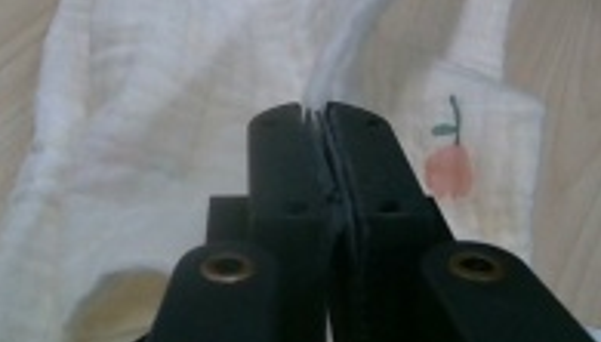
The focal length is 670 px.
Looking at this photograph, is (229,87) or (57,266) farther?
(229,87)

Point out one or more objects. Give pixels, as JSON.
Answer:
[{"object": "cloth", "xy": [368, 7]}]

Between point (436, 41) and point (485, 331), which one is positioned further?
point (436, 41)

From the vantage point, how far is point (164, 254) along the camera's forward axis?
0.137 m

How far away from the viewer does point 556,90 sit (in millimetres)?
240

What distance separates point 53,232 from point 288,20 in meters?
0.090

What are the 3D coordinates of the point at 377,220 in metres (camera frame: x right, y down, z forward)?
(0.008, 0.005, 0.077)

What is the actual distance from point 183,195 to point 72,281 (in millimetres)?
35

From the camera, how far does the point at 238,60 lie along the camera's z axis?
0.180m

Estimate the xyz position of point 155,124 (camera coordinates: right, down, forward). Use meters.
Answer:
(-0.036, -0.011, 0.161)

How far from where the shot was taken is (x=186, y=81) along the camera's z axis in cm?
16.8

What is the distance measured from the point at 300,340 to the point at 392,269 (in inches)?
0.51

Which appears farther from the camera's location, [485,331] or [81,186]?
[81,186]

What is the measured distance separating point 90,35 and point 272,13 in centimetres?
5.3

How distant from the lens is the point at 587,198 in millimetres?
215

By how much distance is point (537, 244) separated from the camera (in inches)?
7.76

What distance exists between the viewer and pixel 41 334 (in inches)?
4.98

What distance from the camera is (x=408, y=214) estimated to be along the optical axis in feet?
0.256
